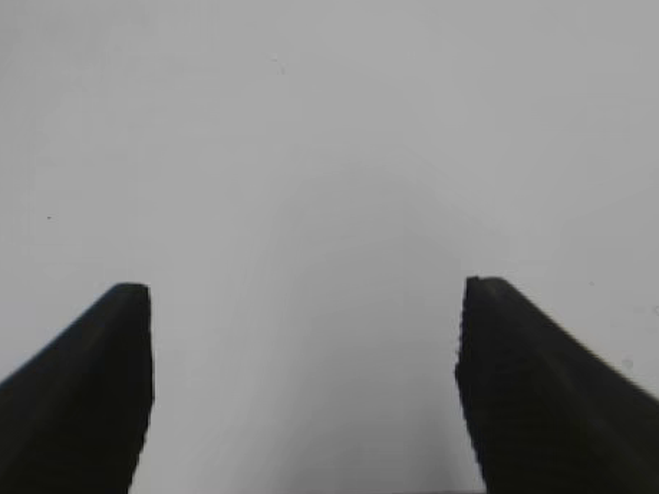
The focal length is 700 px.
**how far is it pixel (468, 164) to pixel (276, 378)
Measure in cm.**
17.6 cm.

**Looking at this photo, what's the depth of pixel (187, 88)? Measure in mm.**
458 mm.

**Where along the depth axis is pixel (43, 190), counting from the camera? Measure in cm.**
41.4 cm.

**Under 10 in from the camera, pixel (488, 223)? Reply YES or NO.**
NO.

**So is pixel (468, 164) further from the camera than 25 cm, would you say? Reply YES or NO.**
YES.

